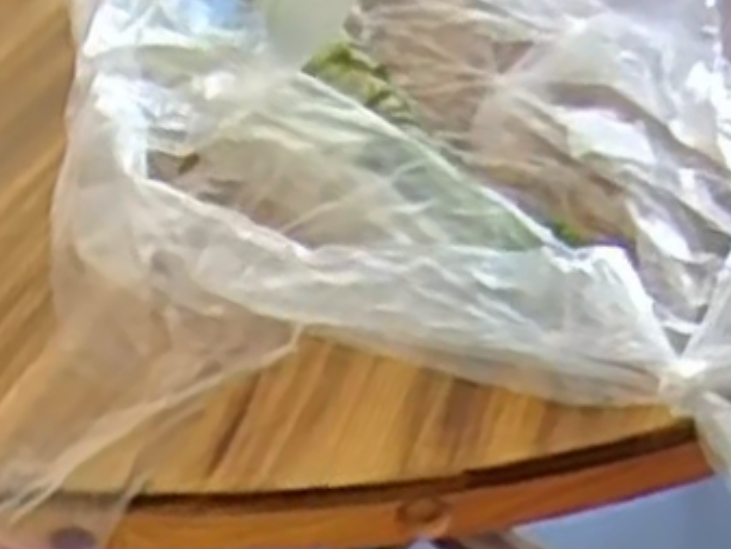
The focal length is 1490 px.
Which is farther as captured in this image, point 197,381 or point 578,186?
point 578,186

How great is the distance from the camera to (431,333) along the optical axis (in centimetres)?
60.3

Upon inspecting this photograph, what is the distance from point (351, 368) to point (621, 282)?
13.3 cm

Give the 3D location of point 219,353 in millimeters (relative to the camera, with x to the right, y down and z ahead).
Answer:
(-63, 34, 651)

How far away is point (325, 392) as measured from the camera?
0.65 m

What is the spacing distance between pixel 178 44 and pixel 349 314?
251 mm

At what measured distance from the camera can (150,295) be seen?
2.201ft

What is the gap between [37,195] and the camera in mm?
792

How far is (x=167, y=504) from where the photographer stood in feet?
2.01

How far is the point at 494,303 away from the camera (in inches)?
23.02

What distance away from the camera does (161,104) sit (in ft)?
2.39

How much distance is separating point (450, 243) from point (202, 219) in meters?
0.11

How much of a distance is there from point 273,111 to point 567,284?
0.21 metres

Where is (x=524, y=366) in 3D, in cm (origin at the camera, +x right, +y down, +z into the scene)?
(6.5, 3.7, 60.5)

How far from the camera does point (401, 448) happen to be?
0.61m

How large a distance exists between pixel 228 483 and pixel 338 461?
1.79 inches

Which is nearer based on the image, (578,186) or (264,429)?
(264,429)

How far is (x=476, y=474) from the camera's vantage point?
23.66 inches

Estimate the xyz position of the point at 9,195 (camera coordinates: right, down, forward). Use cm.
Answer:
(-19.2, -4.3, 80.9)

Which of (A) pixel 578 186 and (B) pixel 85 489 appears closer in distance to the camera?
(B) pixel 85 489

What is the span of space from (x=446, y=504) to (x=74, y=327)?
0.630 ft
